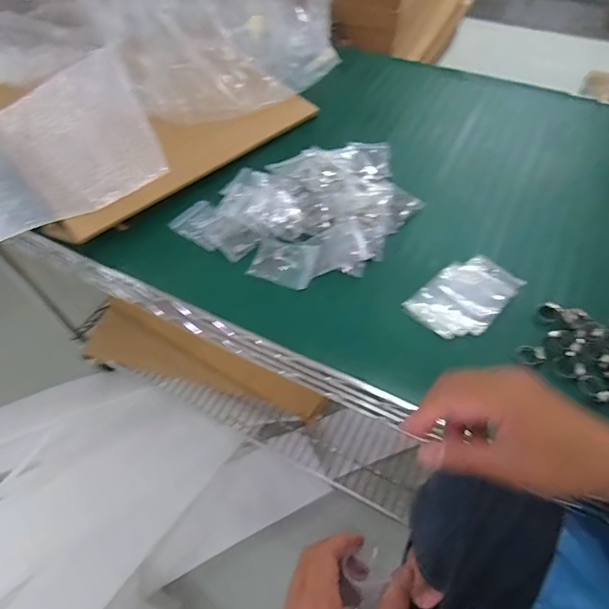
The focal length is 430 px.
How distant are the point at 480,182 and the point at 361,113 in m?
0.238

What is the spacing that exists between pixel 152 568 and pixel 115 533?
150 mm

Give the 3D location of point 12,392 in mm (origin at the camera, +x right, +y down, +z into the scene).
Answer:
(-1341, 403, 1987)

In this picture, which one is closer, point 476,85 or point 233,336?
point 233,336

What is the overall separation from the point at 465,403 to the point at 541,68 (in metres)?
1.969

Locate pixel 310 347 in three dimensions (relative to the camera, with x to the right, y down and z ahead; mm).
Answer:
(7, 48, 488)

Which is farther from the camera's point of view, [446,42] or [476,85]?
[446,42]

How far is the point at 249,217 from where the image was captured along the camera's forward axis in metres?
0.543

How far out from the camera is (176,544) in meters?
0.929

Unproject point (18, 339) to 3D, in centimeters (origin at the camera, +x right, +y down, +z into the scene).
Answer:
(-132.6, 16.5, 201.1)

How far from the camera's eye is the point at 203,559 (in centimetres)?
91.6

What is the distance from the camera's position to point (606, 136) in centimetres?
61.0

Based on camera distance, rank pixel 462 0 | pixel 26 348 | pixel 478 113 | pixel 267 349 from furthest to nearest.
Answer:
pixel 26 348
pixel 462 0
pixel 478 113
pixel 267 349

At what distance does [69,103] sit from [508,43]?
1.830 metres

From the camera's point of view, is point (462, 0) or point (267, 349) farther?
point (462, 0)

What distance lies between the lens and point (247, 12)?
2.269 feet

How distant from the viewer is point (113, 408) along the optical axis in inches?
41.00

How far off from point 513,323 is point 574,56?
1.792 metres

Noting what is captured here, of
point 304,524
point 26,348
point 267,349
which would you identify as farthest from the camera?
point 26,348

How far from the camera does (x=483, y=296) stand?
47.4 centimetres

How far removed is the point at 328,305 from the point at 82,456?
81.7 centimetres

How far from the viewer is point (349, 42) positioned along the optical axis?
122.1 centimetres

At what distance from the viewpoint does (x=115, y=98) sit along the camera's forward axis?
1.808 ft
